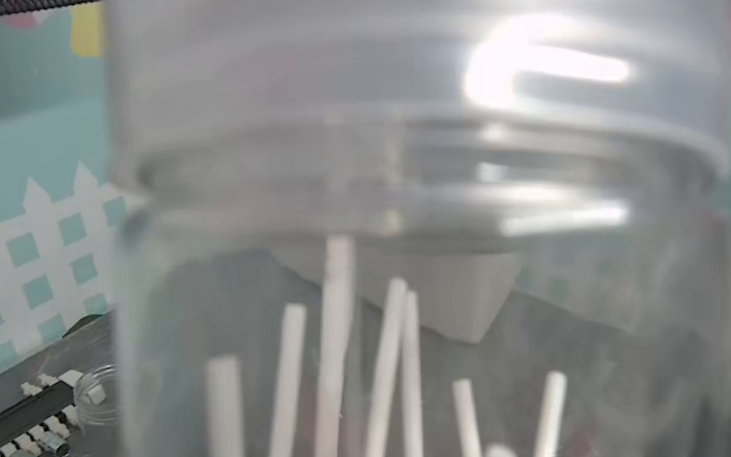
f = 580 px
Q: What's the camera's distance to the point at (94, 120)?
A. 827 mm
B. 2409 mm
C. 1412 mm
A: A
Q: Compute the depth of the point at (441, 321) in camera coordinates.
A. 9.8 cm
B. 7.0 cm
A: B
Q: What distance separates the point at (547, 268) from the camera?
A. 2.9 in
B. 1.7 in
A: A
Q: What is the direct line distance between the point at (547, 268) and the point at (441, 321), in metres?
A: 0.015 m
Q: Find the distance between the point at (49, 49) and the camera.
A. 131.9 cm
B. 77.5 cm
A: B
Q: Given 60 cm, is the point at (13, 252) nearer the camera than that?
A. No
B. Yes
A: A
